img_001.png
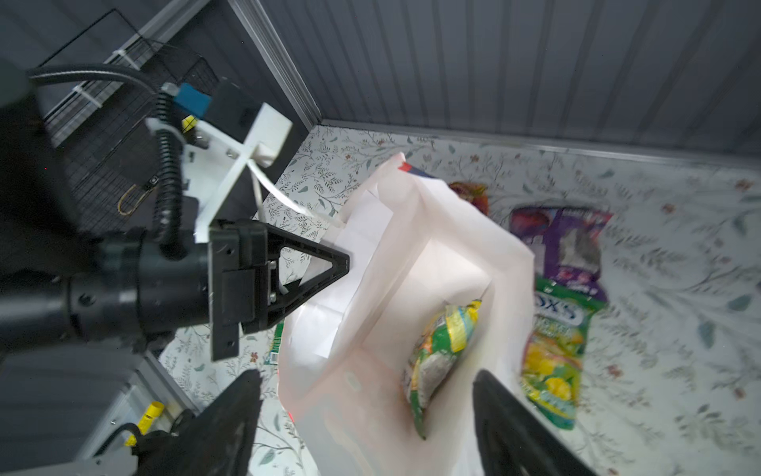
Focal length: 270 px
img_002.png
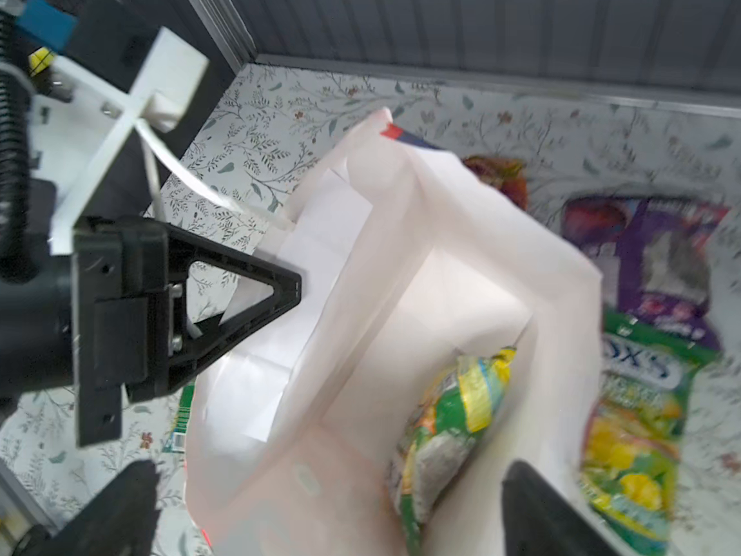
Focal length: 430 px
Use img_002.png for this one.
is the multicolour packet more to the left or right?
Right.

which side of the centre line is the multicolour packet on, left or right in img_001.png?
Right.

